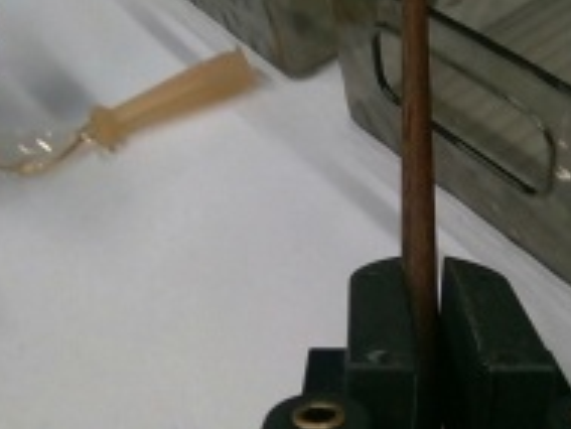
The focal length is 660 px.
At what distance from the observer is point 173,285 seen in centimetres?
25.4

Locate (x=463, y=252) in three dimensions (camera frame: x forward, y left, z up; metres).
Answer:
(0.231, -0.064, -0.014)

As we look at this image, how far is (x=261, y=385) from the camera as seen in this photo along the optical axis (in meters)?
0.214

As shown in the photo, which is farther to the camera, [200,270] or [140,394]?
[200,270]

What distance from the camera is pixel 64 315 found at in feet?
0.842

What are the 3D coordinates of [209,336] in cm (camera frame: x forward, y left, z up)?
(23.3, 2.6, -4.3)

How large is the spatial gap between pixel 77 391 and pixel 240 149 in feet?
0.406

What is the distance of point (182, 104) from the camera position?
32.0 centimetres

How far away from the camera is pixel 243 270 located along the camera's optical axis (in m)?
0.250

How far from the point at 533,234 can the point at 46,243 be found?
196mm

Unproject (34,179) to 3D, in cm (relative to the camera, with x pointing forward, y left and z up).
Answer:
(31.8, 11.4, 1.5)

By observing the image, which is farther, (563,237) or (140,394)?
(140,394)

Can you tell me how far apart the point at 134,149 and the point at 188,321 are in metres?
0.108

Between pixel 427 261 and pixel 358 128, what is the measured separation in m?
0.197

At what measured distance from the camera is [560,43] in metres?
0.297

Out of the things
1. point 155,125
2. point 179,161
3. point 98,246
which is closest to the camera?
point 98,246

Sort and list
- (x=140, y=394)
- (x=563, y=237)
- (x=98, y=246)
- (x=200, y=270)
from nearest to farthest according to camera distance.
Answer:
(x=563, y=237), (x=140, y=394), (x=200, y=270), (x=98, y=246)

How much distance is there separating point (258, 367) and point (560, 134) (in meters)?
0.120

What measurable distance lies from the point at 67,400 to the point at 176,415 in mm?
42

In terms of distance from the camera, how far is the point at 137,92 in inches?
13.64

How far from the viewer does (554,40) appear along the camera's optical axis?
300 mm

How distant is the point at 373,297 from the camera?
0.088m

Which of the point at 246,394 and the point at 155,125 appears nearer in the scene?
the point at 246,394
